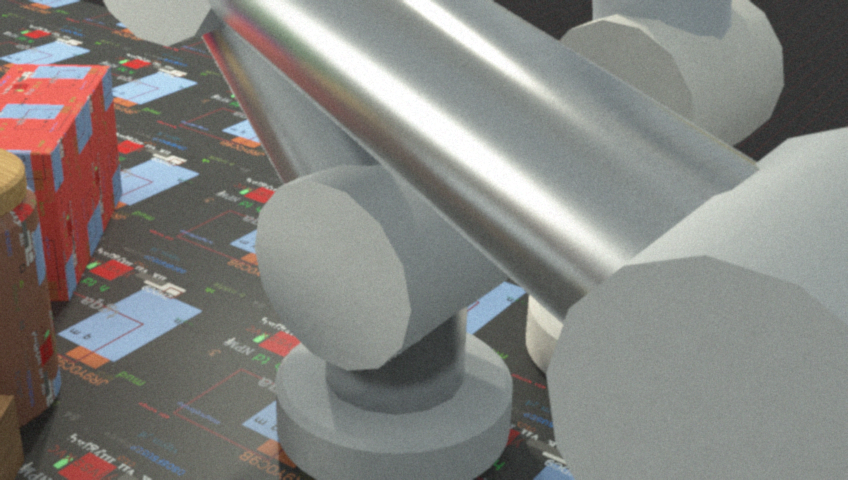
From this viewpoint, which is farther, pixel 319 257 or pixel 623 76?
pixel 623 76

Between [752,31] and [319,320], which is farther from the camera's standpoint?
[752,31]

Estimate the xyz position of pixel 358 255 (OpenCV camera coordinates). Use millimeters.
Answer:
(-30, 7, 522)

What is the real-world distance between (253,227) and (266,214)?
0.954 feet

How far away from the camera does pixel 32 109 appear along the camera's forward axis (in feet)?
2.47

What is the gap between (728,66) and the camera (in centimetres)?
58.7

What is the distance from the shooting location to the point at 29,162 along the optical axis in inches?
27.23

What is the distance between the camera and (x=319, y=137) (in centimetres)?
54.0

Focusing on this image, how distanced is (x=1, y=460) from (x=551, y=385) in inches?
14.27

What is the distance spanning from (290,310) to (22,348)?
0.15m

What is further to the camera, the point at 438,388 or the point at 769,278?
the point at 438,388

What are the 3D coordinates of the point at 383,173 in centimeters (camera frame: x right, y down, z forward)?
(-1.9, -3.1, 53.2)

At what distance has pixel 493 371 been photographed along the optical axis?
2.028 feet

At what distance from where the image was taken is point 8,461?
0.57 metres

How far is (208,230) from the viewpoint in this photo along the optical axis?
2.725ft

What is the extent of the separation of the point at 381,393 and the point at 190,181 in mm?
386

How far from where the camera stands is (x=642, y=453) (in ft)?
0.95

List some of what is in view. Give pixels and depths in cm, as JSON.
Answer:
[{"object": "box", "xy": [64, 159], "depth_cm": 71.9}]
